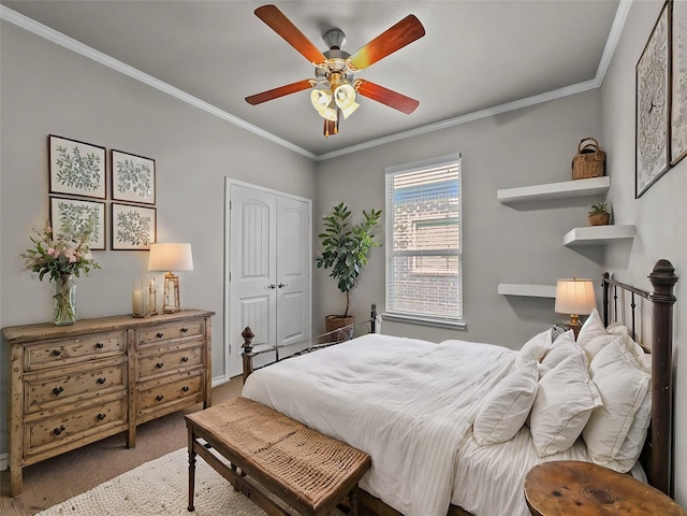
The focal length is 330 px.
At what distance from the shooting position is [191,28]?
7.50 ft

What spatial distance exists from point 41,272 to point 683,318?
338cm

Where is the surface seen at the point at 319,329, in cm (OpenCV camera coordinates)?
(-36, 106, 488)

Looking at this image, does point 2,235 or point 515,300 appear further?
point 515,300

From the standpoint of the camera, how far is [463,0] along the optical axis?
2.04m

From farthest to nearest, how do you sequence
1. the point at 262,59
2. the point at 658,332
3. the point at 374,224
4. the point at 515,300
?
the point at 374,224
the point at 515,300
the point at 262,59
the point at 658,332

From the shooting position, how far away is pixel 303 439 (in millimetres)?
1570

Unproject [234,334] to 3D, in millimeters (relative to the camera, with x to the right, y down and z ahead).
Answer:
(-1244, 877, 3750)

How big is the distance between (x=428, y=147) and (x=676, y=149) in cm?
284

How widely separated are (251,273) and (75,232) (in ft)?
5.84

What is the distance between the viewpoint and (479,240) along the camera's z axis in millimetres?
3539

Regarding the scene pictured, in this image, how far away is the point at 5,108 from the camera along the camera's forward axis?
86.6 inches

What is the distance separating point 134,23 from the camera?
225cm

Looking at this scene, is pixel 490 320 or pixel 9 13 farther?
pixel 490 320

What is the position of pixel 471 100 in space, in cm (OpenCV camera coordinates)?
(127, -156, 326)

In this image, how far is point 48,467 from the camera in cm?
215

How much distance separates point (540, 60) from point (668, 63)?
1.60 meters

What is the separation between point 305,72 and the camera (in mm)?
2801

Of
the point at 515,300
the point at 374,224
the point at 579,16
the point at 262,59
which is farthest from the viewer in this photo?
the point at 374,224

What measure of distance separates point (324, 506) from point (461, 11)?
9.15 ft

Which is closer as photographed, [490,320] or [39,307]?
[39,307]

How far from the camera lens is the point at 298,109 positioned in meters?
3.46

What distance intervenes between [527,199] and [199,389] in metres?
3.48
